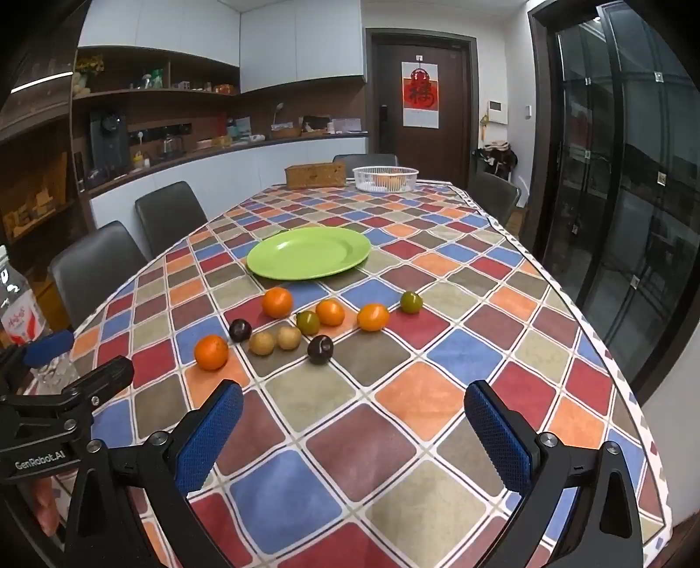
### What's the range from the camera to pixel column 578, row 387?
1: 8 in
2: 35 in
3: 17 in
1: 8 in

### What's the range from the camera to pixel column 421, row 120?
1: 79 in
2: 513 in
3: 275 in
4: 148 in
1: 79 in

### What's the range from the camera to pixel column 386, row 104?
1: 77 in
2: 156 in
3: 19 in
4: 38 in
1: 77 in

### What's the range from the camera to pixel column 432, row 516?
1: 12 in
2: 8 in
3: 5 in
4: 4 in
3: 5 in

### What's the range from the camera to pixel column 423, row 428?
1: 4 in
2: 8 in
2: 8 in

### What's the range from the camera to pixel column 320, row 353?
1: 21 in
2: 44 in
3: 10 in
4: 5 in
3: 10 in

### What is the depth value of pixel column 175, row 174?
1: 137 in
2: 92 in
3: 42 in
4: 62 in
3: 42 in

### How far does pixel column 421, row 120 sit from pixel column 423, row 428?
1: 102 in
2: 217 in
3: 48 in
1: 102 in

